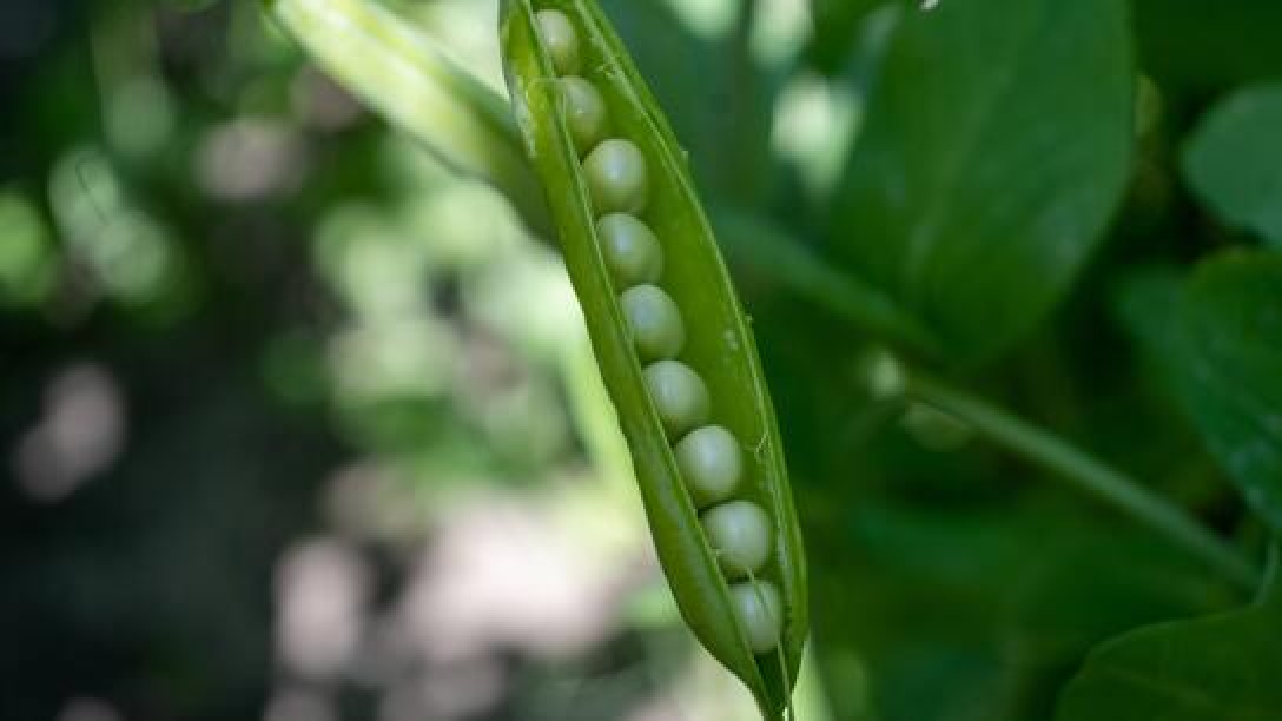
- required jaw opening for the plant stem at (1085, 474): 5 mm
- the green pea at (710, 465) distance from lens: 297 mm
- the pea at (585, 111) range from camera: 298 mm
